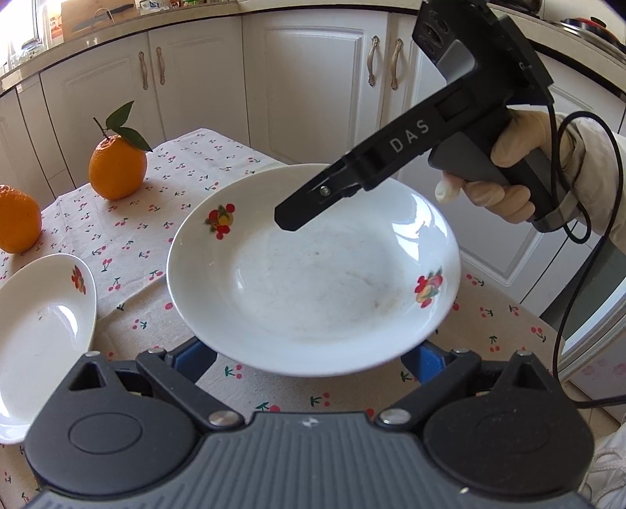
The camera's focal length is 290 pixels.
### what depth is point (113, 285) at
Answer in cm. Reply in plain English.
Looks like 22.0 cm.

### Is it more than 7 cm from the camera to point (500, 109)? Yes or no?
Yes.

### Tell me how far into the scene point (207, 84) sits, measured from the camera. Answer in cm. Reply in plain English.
It's roughly 90.5 cm from the lens.

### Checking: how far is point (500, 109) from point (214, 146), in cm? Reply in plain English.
roughly 39.4 cm

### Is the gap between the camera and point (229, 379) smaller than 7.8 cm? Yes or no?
No.

